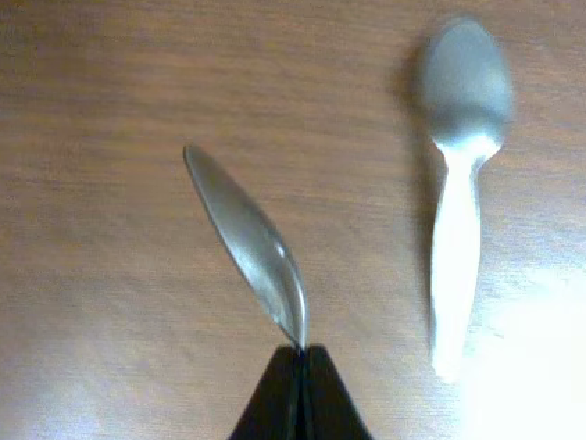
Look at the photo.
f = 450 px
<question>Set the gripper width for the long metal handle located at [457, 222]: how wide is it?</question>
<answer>1.7 cm</answer>
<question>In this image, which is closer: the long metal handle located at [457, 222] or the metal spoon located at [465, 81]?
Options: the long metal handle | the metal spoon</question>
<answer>the metal spoon</answer>
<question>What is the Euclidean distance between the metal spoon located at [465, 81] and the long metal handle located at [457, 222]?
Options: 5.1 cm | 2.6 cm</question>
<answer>5.1 cm</answer>
